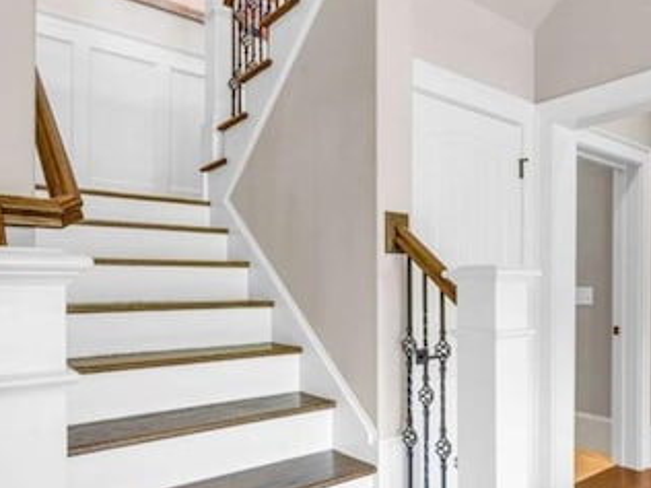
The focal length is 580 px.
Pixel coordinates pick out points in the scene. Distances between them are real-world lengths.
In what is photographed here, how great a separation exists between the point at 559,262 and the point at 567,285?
0.42ft

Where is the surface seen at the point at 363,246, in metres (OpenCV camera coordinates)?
(0.15, 0.01, 2.04)

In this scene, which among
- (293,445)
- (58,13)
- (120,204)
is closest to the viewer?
(293,445)

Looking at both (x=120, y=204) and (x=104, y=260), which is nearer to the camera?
(x=104, y=260)

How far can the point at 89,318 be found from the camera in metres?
2.18

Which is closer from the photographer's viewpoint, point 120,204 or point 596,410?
point 120,204

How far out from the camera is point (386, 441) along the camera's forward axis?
192 centimetres

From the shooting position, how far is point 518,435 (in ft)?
5.22

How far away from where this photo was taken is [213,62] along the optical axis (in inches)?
131

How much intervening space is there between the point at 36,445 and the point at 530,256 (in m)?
2.34

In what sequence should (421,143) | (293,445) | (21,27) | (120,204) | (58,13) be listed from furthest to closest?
(58,13)
(120,204)
(421,143)
(293,445)
(21,27)

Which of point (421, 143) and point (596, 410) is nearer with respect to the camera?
point (421, 143)

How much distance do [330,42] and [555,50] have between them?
4.05ft

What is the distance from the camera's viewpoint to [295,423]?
2.06 metres

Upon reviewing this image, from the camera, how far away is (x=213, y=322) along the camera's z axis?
2432mm

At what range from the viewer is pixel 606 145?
10.8 feet

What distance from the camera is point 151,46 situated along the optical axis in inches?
152

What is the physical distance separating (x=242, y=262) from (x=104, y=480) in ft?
4.24

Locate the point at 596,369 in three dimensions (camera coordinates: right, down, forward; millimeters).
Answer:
(1925, 891, 3820)

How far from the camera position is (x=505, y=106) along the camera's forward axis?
273 cm

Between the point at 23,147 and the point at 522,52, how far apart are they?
7.37 feet

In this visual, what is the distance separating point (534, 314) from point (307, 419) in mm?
1325

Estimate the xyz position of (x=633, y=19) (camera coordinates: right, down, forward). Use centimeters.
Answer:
(137, -99, 248)
